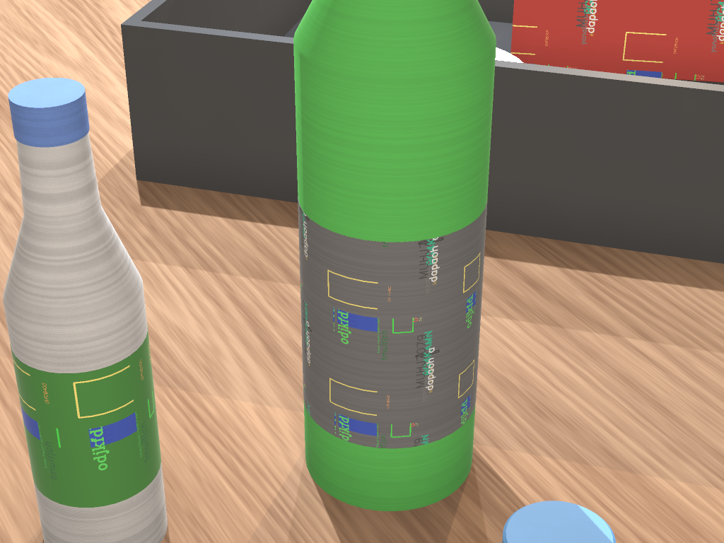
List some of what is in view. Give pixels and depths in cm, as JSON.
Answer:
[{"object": "bottle", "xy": [79, 336], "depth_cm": 54.2}]

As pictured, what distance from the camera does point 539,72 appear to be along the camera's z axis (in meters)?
0.82

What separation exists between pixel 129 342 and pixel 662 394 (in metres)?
0.32

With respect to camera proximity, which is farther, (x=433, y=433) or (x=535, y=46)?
(x=535, y=46)

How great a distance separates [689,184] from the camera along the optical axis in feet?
2.73

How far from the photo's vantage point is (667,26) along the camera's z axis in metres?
1.08

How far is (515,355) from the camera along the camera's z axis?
76.2 cm

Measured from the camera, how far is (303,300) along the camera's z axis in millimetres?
619

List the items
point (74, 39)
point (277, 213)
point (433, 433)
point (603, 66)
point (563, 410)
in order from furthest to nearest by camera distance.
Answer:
point (74, 39) → point (603, 66) → point (277, 213) → point (563, 410) → point (433, 433)

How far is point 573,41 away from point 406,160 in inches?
23.62

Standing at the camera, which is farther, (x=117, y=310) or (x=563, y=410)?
(x=563, y=410)

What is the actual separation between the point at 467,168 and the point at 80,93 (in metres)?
0.17

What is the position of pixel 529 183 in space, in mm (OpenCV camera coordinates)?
(111, -59, 863)

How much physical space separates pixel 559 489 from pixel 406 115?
23.1 centimetres

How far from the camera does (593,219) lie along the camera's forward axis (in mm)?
863

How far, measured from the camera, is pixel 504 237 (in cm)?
88.2

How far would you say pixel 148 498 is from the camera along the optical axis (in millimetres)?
607

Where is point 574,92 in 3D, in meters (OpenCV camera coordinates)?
(0.135, -0.114, 0.822)
